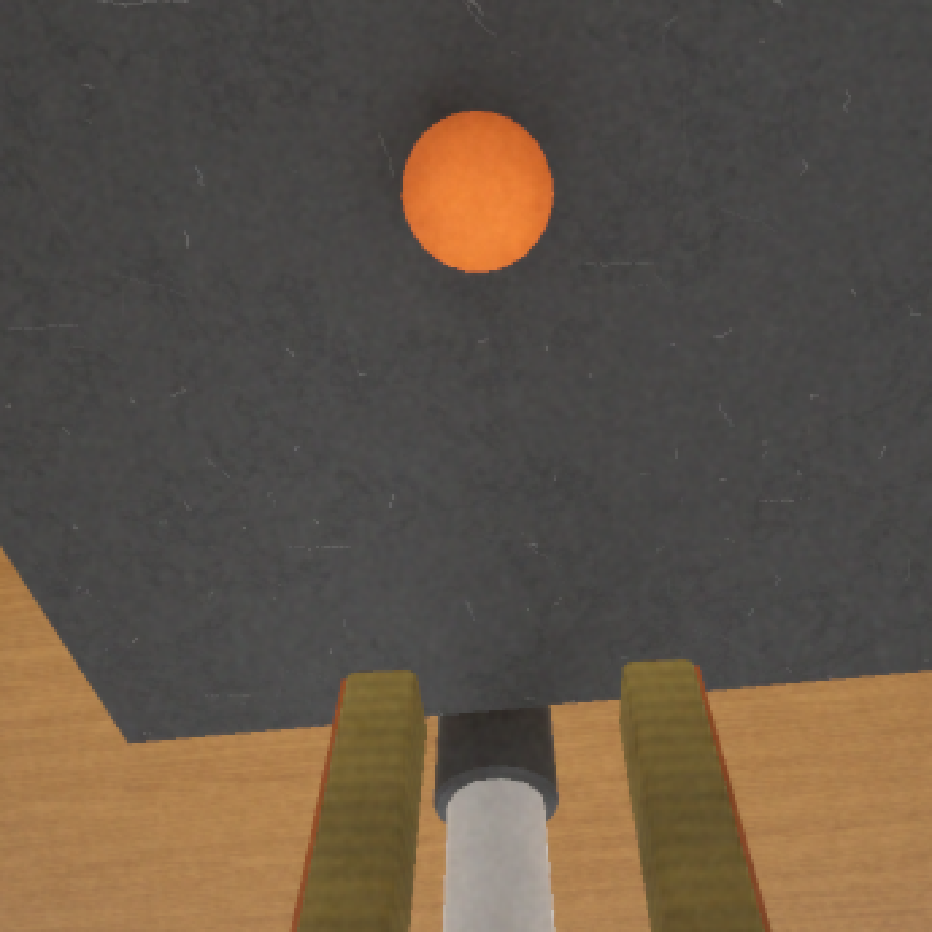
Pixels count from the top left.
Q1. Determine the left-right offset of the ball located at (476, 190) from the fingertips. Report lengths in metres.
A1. 0.010 metres left or so.

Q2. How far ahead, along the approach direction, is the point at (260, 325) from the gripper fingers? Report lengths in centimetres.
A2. 23.9 centimetres.

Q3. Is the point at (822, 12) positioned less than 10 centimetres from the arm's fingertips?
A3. no

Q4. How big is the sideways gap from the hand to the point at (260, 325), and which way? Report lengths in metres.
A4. Should be 0.112 metres left.

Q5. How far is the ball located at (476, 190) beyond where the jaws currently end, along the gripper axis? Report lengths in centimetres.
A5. Something like 18.8 centimetres.

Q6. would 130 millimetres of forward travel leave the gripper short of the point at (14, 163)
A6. yes

